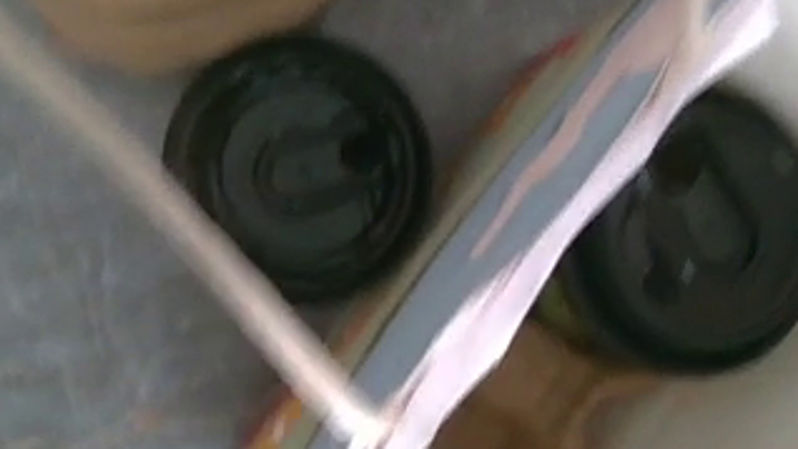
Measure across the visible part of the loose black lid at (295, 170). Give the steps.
Real size ≈ 7.8 cm
Edge pixels: (229, 232), (395, 80)
Size in the image = √((395 - 229)² + (232 - 80)²) = 225 px
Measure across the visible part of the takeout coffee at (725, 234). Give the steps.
Real size ≈ 8.3 cm
Edge pixels: (618, 364), (797, 148)
Size in the image = √((797 - 618)² + (364 - 148)²) = 281 px
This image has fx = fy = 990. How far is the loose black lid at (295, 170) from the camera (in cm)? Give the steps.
Distance from the camera = focal length · real size / size in the image = 990 · 7.8 / 225 = 34.3 cm
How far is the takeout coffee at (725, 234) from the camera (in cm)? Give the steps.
Distance from the camera = focal length · real size / size in the image = 990 · 8.3 / 281 = 29.2 cm
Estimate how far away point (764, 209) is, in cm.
28.8
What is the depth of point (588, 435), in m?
0.382
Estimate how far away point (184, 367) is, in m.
0.377
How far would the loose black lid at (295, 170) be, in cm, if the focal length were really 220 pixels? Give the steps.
Distance from the camera = focal length · real size / size in the image = 220 · 7.8 / 225 = 7.6 cm
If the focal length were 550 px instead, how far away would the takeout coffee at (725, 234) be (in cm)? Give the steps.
Distance from the camera = focal length · real size / size in the image = 550 · 8.3 / 281 = 16.2 cm
